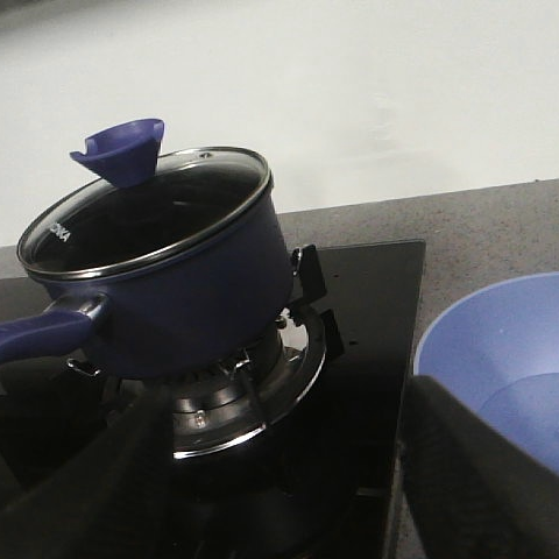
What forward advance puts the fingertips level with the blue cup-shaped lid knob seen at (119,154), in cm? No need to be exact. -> Approx. 26 cm.
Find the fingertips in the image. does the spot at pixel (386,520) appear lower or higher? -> In the image, the spot at pixel (386,520) appears lower than the fingertips.
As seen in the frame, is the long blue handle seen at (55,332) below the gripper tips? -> No.
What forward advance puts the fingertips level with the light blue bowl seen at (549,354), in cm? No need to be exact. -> Approx. 19 cm.
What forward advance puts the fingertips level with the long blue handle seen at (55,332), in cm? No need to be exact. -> Approx. 17 cm.
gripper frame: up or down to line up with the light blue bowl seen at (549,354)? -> The gripper should go down.
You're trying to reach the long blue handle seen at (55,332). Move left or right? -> Left.
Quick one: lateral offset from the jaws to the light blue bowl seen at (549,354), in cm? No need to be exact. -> Approximately 15 cm right.
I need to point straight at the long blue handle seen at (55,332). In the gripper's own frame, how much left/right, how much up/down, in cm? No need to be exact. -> Go 12 cm left and 6 cm down.
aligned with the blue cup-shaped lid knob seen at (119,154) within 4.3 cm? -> no
